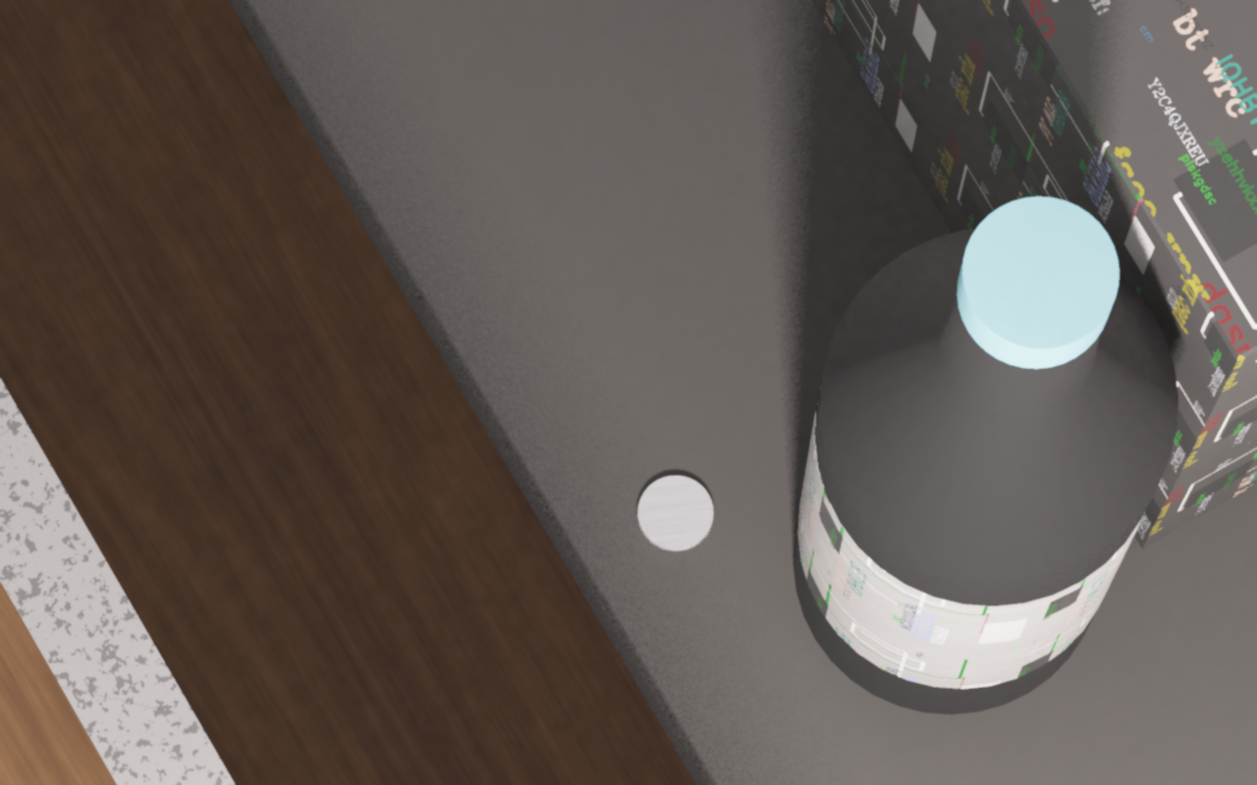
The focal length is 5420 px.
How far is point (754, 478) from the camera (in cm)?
133.6
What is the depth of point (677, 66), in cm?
135.8
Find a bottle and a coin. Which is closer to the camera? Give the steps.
Bottle: at (981, 459), depth ≈ 110.8 cm
Coin: at (676, 513), depth ≈ 133.2 cm
Compare the depths: 110.8 < 133.2
Closer: bottle
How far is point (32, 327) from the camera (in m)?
2.068
